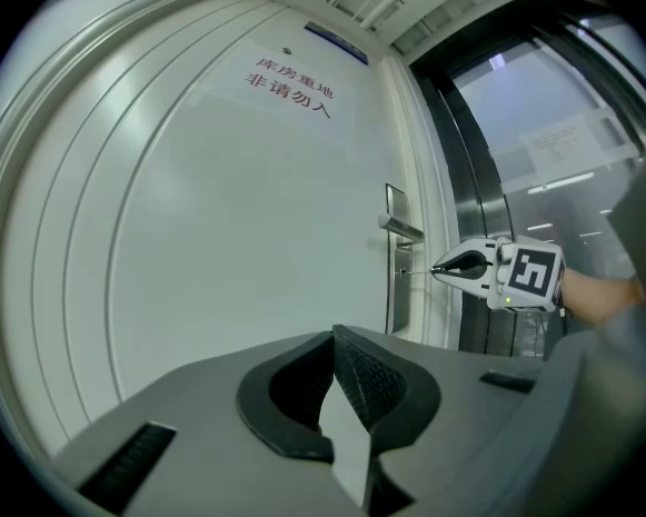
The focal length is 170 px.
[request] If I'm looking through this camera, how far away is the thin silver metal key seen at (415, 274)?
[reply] Somewhere near 35.1 cm.
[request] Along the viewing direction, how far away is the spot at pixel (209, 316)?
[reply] The camera is 17.1 cm from the spot at pixel (209, 316).
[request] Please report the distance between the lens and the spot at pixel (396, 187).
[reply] 36.9 cm or so.
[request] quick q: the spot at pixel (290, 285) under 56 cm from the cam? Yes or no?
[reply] yes
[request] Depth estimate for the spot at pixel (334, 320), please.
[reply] Somewhere near 25.3 cm.
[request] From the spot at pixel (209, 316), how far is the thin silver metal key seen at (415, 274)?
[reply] Roughly 38.7 cm in a straight line.
